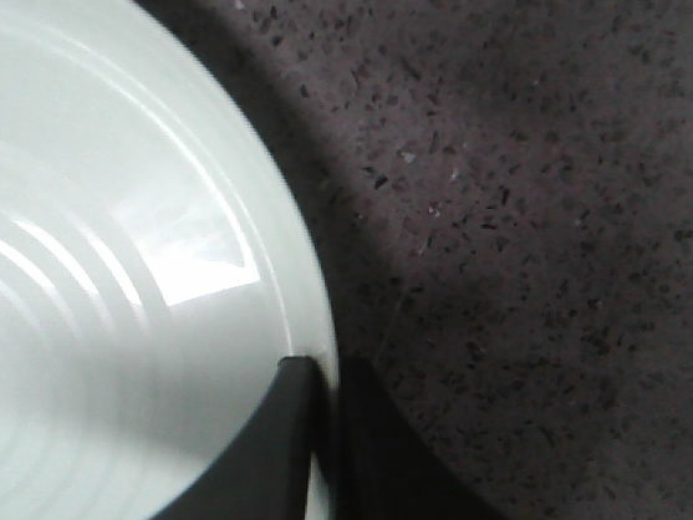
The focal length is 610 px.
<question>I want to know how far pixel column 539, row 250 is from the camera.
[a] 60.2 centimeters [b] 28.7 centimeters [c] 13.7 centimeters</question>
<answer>c</answer>
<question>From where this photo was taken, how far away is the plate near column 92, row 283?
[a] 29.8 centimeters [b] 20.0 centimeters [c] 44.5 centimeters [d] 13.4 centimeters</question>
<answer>d</answer>
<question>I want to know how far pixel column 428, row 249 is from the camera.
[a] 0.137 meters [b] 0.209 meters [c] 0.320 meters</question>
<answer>a</answer>
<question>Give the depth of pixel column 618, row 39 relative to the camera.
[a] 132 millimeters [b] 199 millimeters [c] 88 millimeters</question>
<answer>a</answer>
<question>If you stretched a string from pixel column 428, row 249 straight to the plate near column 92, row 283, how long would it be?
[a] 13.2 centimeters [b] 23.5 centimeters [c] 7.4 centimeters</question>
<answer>c</answer>
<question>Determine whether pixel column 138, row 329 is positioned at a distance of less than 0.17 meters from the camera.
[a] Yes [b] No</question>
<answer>a</answer>
